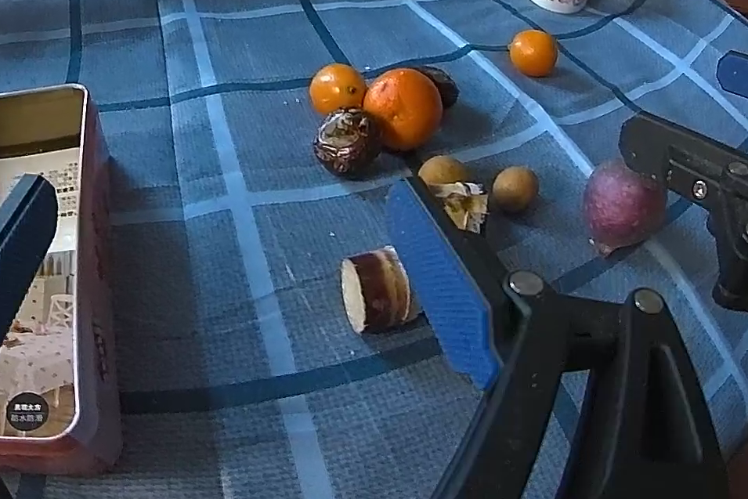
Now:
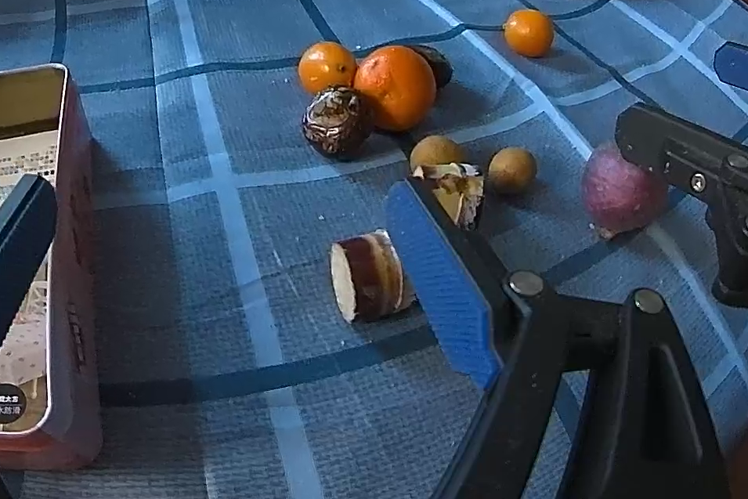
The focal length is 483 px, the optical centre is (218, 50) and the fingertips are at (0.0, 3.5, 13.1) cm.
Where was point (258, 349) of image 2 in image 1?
[272, 359]
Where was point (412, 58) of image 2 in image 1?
[419, 80]
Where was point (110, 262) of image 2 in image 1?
[130, 276]
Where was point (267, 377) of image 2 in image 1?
[280, 385]
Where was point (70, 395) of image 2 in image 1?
[95, 404]
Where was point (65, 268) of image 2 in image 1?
[88, 283]
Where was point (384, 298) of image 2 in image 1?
[392, 311]
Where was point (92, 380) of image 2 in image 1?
[113, 388]
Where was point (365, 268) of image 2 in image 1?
[375, 282]
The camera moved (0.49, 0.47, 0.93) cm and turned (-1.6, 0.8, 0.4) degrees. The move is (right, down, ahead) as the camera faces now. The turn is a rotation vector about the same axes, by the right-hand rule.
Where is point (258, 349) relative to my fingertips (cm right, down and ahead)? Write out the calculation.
Same point in image 1: (272, 359)
Lens distortion: too large to triangulate
Depth ≈ 15.8 cm
Right of the camera ≈ 1.5 cm
Down from the camera ≈ 11.4 cm
Offset = (right, down, depth) - fingertips = (1.5, 11.4, 15.8) - (0.0, 3.5, 13.1) = (1.5, 7.9, 2.7) cm
Between the fingers? no
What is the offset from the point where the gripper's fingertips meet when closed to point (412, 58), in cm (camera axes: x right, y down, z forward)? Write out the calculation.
Same point in image 1: (419, 80)
Lens distortion: small
With the camera's turn undone = (419, 80) rotated by (1.6, -0.8, -0.4) degrees = (411, 65)
Shift in y = 65 - 58 = 7 px, too small to triangulate
Depth ≈ 25.2 cm
Right of the camera ≈ 10.7 cm
Down from the camera ≈ 0.4 cm
Offset = (right, down, depth) - fingertips = (10.7, 0.4, 25.2) - (0.0, 3.5, 13.1) = (10.7, -3.1, 12.1) cm
Between the fingers? no
